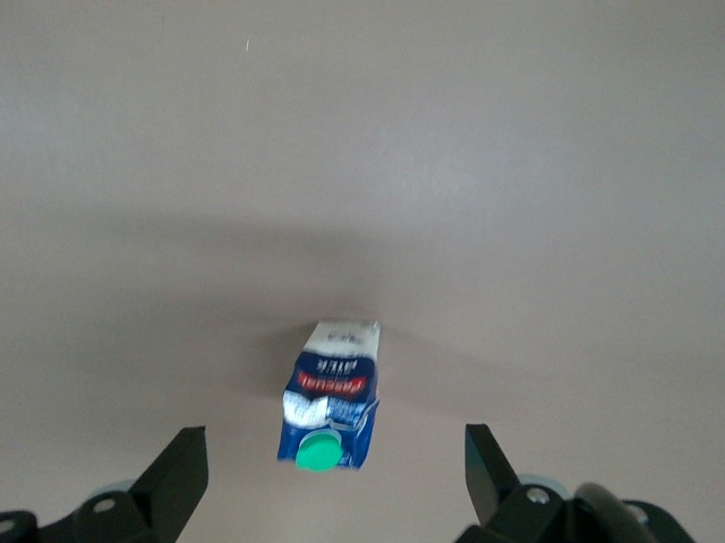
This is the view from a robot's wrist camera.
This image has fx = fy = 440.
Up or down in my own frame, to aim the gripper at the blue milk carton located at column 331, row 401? down
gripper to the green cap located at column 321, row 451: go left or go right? left
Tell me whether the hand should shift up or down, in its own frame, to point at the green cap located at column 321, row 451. down
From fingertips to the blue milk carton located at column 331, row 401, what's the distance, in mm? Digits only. 172
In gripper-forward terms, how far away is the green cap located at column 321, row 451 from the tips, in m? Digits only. 0.158
